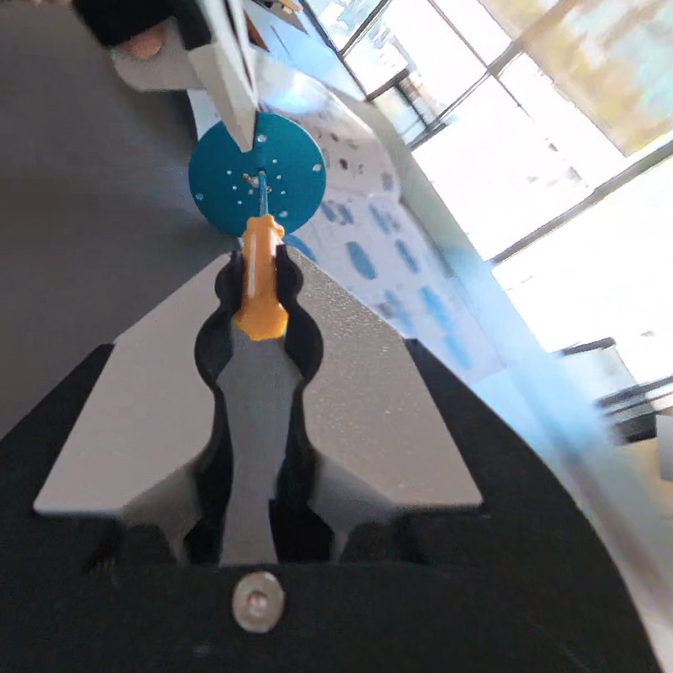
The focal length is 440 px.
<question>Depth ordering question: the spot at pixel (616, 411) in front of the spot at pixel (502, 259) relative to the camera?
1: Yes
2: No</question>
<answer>1</answer>
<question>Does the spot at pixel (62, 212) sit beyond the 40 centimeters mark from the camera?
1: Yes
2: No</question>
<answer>2</answer>
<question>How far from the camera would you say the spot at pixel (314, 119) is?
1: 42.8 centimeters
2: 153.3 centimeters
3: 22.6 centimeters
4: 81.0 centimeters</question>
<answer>1</answer>
